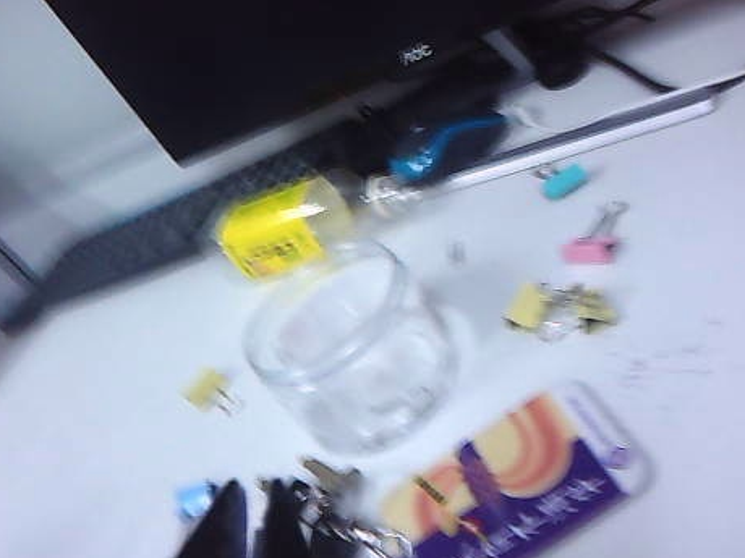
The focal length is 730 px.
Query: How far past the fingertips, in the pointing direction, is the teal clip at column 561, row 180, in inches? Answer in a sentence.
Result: The gripper's remaining advance to be level with the teal clip at column 561, row 180 is 13.3 inches.
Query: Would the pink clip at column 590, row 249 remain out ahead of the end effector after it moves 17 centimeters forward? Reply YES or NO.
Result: YES
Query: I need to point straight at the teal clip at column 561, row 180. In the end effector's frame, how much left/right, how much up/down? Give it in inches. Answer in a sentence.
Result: The in-plane displacement from the gripper axis to the teal clip at column 561, row 180 amounts to 5.8 inches right and 5.7 inches down.
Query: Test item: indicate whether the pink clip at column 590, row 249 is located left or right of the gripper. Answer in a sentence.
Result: To line up with the pink clip at column 590, row 249, the gripper must shift right.
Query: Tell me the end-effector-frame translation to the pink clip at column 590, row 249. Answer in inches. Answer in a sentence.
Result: In the gripper's frame, the offset from the fingertips to the pink clip at column 590, row 249 is 5.7 inches right, 5.8 inches down and 10.5 inches forward.
